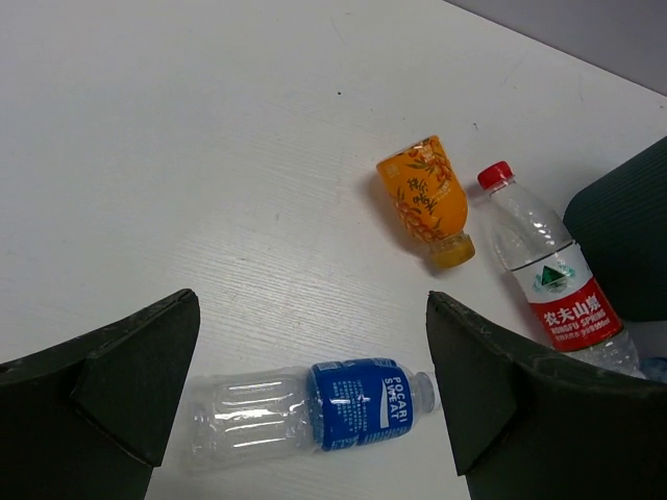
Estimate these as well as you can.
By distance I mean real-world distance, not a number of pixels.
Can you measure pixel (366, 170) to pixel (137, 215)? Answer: Approximately 22.2 cm.
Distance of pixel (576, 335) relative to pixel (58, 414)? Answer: My estimate is 40.4 cm.
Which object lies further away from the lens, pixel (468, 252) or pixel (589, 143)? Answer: Pixel (589, 143).
